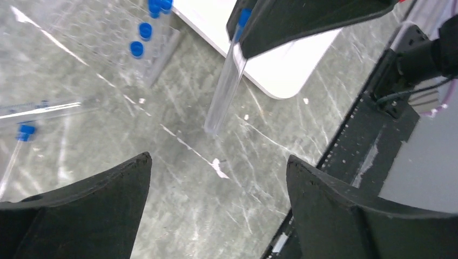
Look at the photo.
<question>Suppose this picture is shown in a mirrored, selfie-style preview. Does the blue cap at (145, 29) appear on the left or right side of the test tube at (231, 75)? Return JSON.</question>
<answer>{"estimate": "right"}</answer>
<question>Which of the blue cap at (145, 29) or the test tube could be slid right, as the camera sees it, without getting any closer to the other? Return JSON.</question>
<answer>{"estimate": "the test tube"}</answer>
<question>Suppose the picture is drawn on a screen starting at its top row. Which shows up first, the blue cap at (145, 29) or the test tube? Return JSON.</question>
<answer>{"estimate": "the blue cap"}</answer>
